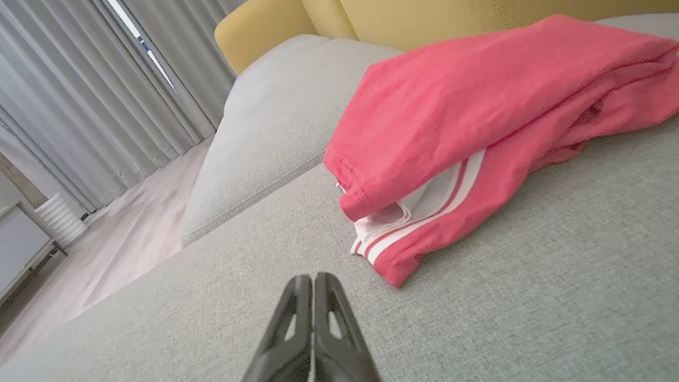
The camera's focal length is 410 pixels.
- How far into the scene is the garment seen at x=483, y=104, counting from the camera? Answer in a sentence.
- Relative to the camera, the garment seen at x=483, y=104 sits at a depth of 0.252 m.
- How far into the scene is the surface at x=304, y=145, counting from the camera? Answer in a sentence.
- Relative to the camera, the surface at x=304, y=145 sits at a depth of 0.667 m.
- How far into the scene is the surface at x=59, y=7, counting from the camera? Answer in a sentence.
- Relative to the camera, the surface at x=59, y=7 sits at a depth of 3.183 m.
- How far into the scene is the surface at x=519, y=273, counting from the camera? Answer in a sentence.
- Relative to the camera, the surface at x=519, y=273 sits at a depth of 0.203 m.
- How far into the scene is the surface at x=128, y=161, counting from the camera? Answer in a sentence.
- Relative to the camera, the surface at x=128, y=161 sits at a depth of 3.648 m.
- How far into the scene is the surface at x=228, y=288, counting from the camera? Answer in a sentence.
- Relative to the camera, the surface at x=228, y=288 sits at a depth of 0.313 m.
